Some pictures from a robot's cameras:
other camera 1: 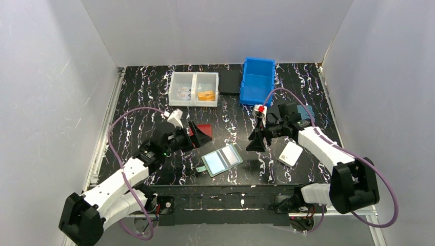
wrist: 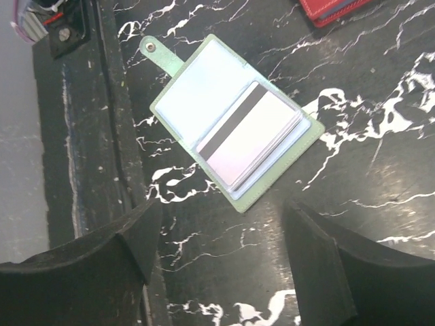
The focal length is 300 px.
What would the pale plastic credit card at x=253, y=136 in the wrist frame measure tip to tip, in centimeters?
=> 8.6cm
